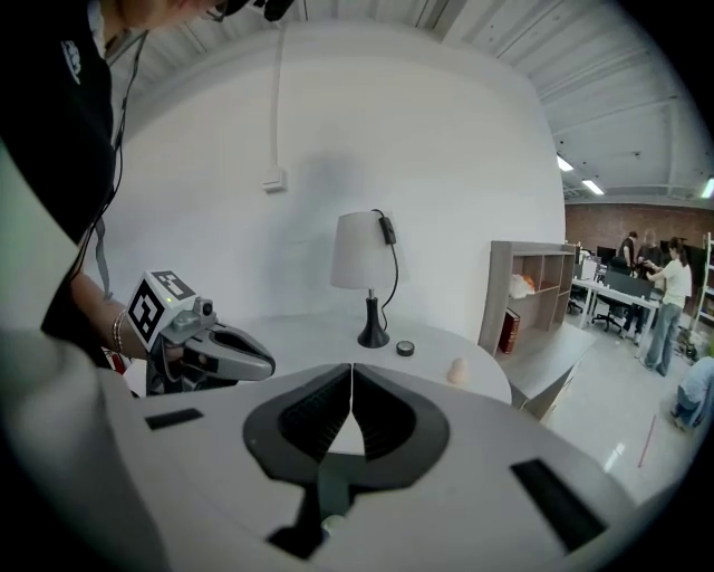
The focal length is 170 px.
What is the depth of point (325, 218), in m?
0.650
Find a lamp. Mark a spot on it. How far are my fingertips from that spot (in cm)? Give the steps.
Where the fingertips would meet: pixel (343, 360), depth ~ 10.7 cm
Lamp: pixel (363, 259), depth ~ 35.5 cm
Forward = object depth - fingertip depth = 35.5 - 10.7 = 24.8 cm
Right of the fingertips ~ 2.6 cm
Down from the fingertips ~ -9.9 cm
Straight-line distance = sqrt(forward**2 + right**2 + down**2) = sqrt(24.8**2 + 2.6**2 + (-9.9)**2) = 26.8 cm
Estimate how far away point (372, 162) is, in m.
0.611
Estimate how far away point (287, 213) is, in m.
0.634
